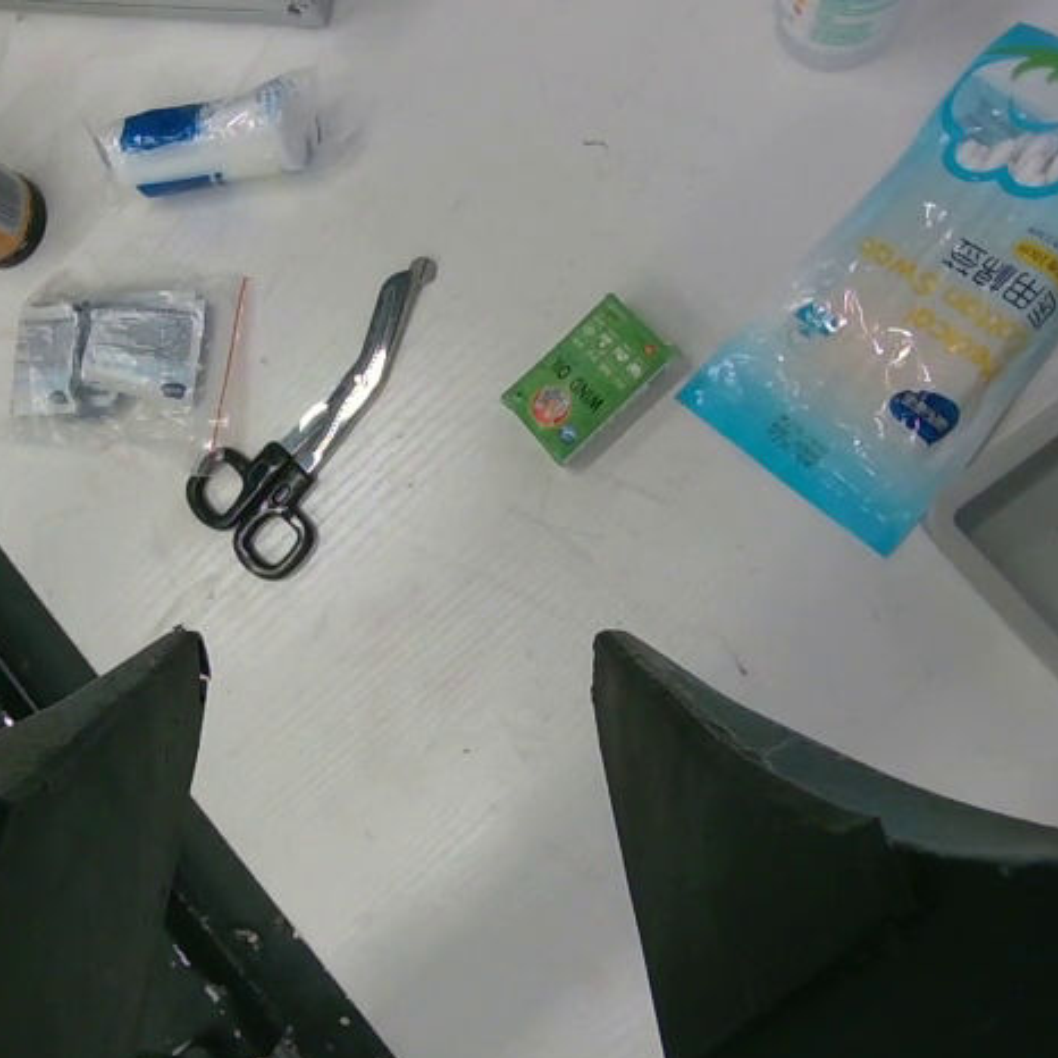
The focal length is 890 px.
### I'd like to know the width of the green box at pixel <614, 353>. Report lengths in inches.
1.3 in.

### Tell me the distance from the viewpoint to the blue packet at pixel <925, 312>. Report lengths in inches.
11.8 in.

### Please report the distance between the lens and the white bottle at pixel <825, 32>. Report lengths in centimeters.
30.5 cm.

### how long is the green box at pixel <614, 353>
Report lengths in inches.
2.2 in.

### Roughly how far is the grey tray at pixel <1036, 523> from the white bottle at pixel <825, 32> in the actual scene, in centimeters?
18.5 cm.

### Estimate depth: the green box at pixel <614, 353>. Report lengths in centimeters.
32.1 cm.

